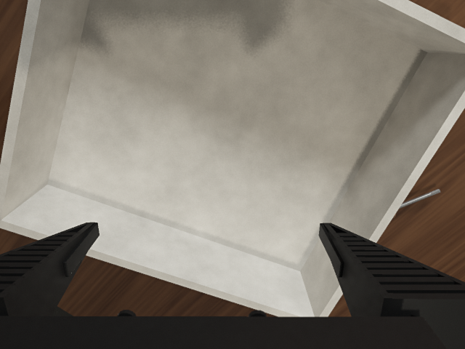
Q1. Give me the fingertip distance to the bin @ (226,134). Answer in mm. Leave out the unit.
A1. 198

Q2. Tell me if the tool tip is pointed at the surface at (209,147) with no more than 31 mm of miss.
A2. Yep.

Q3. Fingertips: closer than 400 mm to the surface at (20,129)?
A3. Yep.

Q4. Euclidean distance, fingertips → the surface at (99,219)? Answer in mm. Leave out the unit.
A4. 226

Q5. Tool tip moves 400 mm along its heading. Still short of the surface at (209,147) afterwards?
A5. Nope.

